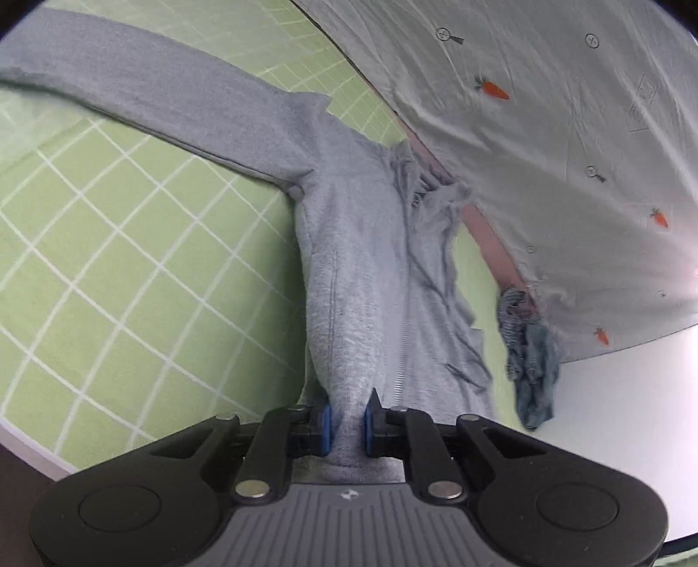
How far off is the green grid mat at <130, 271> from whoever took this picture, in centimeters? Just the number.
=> 16.3
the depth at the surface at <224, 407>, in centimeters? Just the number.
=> 19.4
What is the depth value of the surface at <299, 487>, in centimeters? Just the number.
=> 6.1
